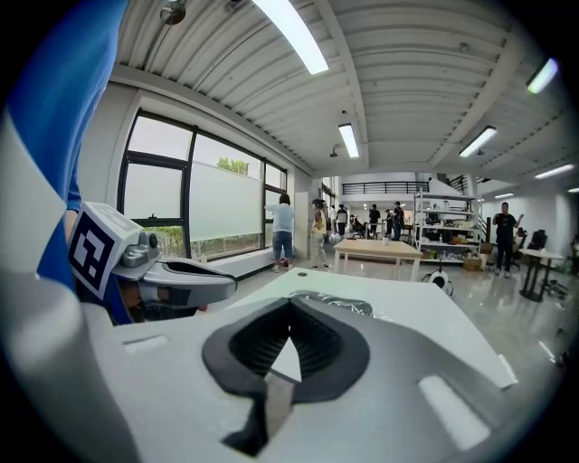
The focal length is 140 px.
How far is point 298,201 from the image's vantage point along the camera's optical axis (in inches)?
147.29

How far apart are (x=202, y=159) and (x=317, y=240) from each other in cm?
272.3

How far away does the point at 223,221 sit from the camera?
2.386m

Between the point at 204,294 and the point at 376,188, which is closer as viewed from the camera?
the point at 204,294

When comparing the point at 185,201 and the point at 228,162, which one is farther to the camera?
the point at 228,162

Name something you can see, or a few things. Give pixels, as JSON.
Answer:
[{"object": "bag", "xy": [336, 306]}]

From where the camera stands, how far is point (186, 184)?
5.576 feet

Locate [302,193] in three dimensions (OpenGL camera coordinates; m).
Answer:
(0.334, 1.037, -3.674)

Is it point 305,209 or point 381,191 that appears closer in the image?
point 305,209

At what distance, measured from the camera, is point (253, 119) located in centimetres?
206.5

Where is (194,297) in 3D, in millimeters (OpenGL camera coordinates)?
(-108, -74, -125)

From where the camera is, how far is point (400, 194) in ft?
13.320

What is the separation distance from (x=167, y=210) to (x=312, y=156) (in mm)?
3704

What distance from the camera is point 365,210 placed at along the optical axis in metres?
4.907

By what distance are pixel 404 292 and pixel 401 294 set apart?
0.032 meters

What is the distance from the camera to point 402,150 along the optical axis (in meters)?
2.579

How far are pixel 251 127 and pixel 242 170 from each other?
0.888 m

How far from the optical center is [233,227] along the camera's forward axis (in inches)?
102.52
